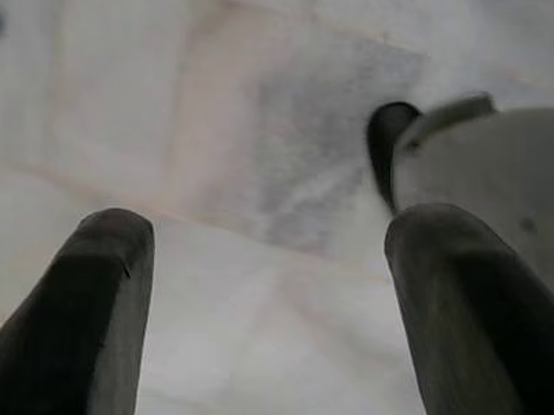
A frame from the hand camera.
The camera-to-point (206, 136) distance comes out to sixty-two centimetres.
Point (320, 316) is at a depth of sixty-seven centimetres.
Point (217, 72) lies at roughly sixty-one centimetres from the camera.
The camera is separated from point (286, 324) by sixty-seven centimetres.
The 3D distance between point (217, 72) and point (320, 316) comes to thirty-one centimetres.
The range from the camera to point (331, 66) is sixty centimetres.
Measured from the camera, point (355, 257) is sixty-four centimetres away.
